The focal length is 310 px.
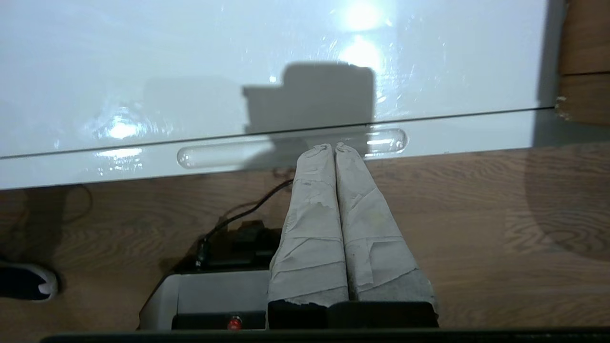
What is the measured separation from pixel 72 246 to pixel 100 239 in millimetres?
94

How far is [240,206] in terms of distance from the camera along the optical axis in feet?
2.683

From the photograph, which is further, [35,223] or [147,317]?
[35,223]

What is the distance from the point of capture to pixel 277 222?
811 millimetres

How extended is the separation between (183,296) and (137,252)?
14.24 inches

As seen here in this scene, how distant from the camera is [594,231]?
29.68 inches

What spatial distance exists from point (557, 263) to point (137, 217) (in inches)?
44.18

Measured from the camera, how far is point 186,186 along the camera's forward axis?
0.818m

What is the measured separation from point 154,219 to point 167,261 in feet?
0.424

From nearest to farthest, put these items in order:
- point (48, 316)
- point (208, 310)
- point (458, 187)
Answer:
point (208, 310) < point (458, 187) < point (48, 316)

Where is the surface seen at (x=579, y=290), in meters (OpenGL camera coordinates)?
(0.711, -0.309, -0.797)

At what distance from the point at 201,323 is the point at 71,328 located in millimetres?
654

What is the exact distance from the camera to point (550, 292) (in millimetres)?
804

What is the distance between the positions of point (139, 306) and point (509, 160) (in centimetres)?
109.8

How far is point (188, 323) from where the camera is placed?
626 mm

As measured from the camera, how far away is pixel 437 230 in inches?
30.94

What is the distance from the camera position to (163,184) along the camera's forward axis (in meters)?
0.815

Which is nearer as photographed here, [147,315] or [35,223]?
[147,315]

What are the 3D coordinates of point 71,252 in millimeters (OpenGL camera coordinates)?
(-694, -236, -900)

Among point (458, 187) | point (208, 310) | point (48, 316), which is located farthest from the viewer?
point (48, 316)

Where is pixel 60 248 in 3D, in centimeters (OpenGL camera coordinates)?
(-72.6, -22.4, -90.1)

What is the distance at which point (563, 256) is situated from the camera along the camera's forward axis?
0.776 meters

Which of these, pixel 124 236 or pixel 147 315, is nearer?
pixel 147 315
